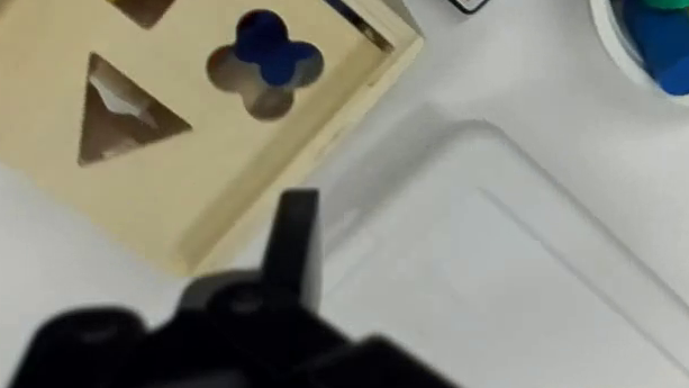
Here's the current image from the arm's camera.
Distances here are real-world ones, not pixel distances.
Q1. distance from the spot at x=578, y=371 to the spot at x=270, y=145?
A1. 8.5 inches

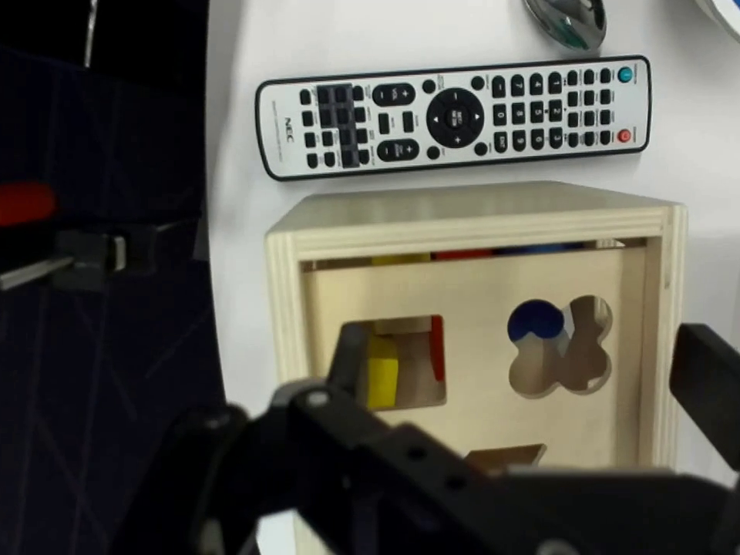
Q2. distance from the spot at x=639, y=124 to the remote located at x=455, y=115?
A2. 4.0 inches

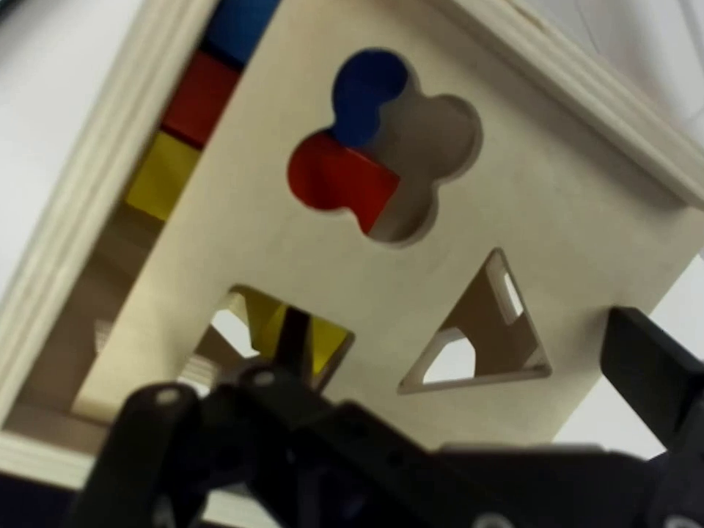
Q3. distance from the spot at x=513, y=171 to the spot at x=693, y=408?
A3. 2.5 inches

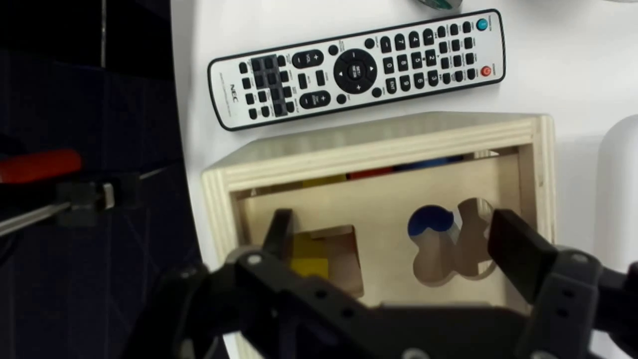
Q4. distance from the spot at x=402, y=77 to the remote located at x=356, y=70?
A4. 1.3 inches

